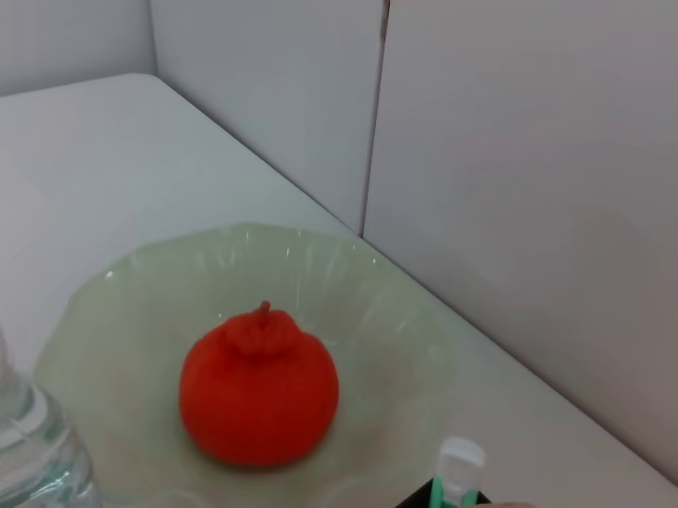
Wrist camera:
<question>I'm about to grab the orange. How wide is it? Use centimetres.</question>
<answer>Approximately 8.3 centimetres</answer>
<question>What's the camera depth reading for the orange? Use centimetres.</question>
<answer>Approximately 32.8 centimetres</answer>
